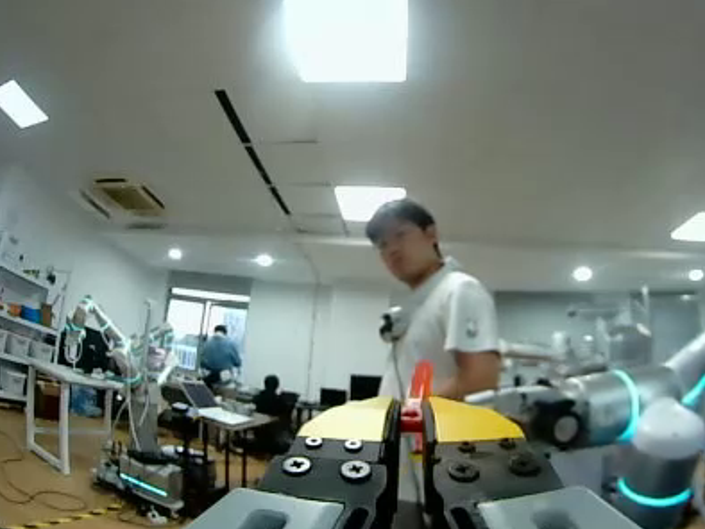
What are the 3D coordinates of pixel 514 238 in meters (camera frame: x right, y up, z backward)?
(1.682, 0.259, -3.700)

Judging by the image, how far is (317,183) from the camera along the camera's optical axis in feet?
10.10

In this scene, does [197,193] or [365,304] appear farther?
[365,304]

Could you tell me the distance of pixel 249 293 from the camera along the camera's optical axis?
5403 mm

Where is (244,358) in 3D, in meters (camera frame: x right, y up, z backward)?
(-1.531, -1.307, -5.046)

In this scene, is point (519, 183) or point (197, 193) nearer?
point (519, 183)

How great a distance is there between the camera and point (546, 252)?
377.4 cm

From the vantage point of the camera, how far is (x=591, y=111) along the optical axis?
73.16 inches

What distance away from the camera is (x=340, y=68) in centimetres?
179.1

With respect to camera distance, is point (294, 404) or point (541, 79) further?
point (294, 404)

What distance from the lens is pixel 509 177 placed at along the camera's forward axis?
269.0 centimetres

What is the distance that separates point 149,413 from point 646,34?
389.0 centimetres

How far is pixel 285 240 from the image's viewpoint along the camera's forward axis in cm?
403.5

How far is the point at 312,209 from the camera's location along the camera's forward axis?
11.675ft

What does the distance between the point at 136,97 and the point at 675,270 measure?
643.1 cm

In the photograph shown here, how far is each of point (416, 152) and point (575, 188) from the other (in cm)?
140.6

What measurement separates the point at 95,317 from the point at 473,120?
9.235 ft
